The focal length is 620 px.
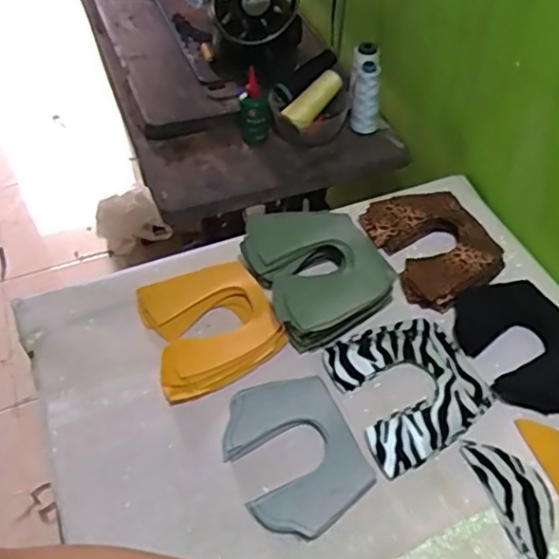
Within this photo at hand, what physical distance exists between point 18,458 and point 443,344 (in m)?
1.11

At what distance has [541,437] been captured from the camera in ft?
2.04

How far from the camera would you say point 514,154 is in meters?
0.76

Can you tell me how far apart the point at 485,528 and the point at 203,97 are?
0.74 meters

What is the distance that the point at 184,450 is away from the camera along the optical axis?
62.9 cm

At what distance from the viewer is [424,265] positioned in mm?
756

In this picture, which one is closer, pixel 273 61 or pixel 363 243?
pixel 363 243

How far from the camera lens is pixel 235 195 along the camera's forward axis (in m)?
0.89

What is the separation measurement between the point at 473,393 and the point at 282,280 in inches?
9.60

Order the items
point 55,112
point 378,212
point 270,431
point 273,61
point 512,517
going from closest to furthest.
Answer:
point 512,517 → point 270,431 → point 378,212 → point 273,61 → point 55,112

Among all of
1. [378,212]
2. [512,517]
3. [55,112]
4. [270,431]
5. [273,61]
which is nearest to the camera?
[512,517]

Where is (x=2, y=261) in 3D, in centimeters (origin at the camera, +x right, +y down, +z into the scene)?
(-73.7, -5.2, 174.5)

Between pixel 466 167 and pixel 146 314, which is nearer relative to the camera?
pixel 146 314

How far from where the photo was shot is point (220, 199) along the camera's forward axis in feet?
2.89

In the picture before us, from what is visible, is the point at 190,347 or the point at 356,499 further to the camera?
the point at 190,347

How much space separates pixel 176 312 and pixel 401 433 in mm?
291

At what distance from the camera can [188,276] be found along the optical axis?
0.76 meters

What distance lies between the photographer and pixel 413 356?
67.6 cm

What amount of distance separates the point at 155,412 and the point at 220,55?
609 millimetres

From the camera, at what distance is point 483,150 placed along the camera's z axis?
0.82m

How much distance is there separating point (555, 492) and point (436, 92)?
58.0 cm

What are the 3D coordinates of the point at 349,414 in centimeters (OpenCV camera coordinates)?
(7.3, 13.8, 64.1)

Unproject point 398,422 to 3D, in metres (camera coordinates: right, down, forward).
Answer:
(0.120, 0.144, 0.623)
